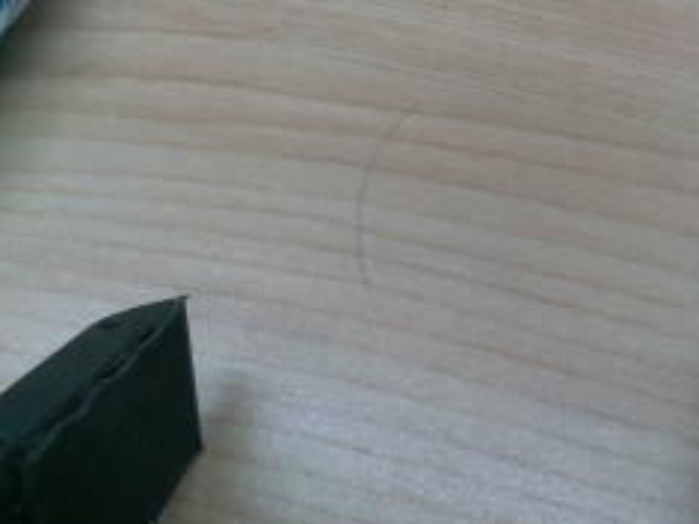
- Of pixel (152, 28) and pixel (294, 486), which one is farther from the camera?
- pixel (152, 28)
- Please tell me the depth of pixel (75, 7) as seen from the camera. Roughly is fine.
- ~15cm
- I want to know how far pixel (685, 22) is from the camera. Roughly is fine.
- ~13cm
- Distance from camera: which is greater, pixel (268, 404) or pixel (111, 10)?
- pixel (111, 10)
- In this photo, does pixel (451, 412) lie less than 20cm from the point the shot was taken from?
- yes
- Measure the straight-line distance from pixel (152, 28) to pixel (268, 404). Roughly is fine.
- ~9cm
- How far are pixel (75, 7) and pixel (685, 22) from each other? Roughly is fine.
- ~13cm
